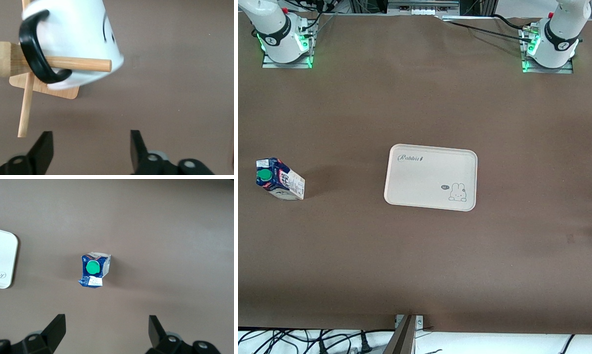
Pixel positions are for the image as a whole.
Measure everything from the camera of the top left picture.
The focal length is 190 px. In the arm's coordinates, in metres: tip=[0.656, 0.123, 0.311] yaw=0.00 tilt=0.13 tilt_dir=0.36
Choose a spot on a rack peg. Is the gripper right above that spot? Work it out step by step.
Rack peg: at (78, 64)
Going straight down, the gripper lands at: (84, 86)
Offset right in the picture ≈ -0.010 m
Offset up in the picture ≈ 0.064 m
Picture right, in the arm's axes = (cos(yaw), sin(yaw)) = (cos(0.00), sin(0.00)) = (1.000, 0.000)
Picture up, in the arm's axes = (-sin(yaw), cos(yaw)) = (0.000, 1.000)
Move = offset right × picture right + offset up × picture up = -0.010 × (1.000, 0.000) + 0.064 × (0.000, 1.000) = (-0.010, 0.064) m
Target = tip + move = (0.656, 0.123) + (-0.010, 0.064) = (0.646, 0.187) m
Length of the move = √((-0.010)² + 0.064²) = 0.065 m
Lined up (within 0.02 m)? 0.065 ≥ 0.02, so no
